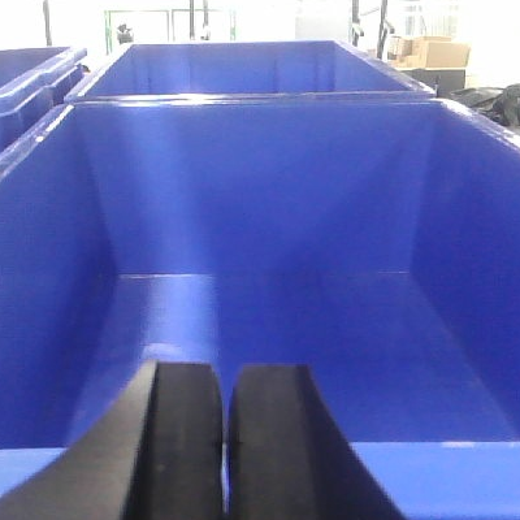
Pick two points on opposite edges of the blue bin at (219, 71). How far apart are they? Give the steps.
Actual size ≈ 33.1 cm
Edge pixels: (93, 73), (394, 69)
Size in the image = √((394 - 93)² + (73 - 69)²) = 301 px
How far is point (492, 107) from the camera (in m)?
2.416
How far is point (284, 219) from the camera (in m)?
0.596
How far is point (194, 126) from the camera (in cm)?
56.4
